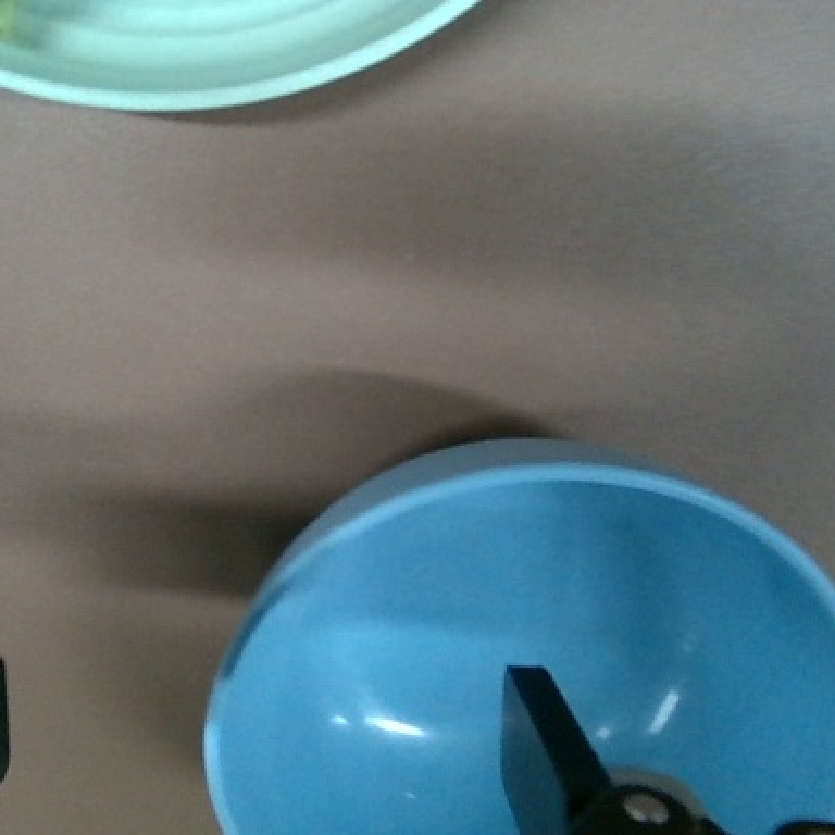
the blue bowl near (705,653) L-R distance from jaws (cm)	right by 10.6
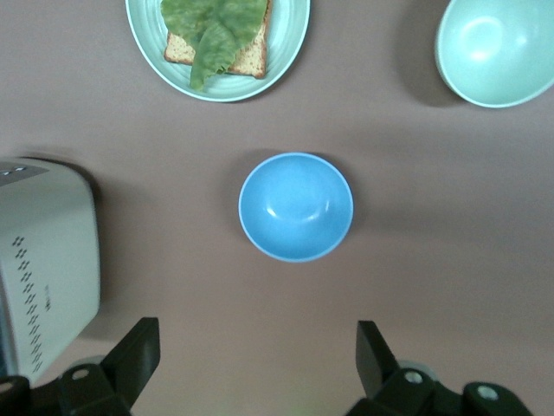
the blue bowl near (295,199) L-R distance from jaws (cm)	right by 3.0
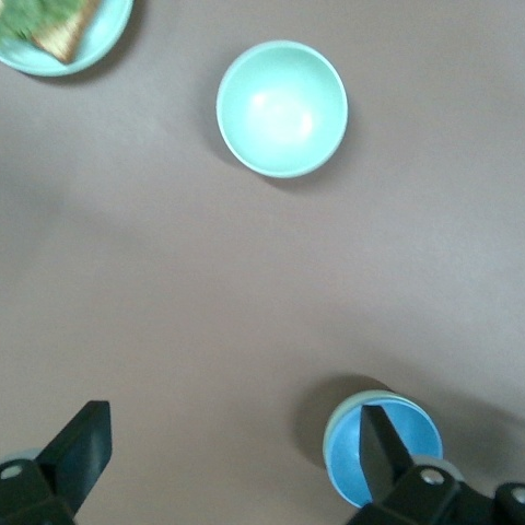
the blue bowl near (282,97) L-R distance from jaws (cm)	right by 3.2
